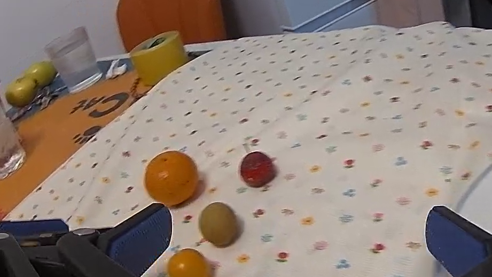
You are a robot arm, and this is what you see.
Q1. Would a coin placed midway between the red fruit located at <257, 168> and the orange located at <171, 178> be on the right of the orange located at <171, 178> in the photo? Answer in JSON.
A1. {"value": "yes"}

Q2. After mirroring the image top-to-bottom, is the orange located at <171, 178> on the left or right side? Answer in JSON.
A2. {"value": "left"}

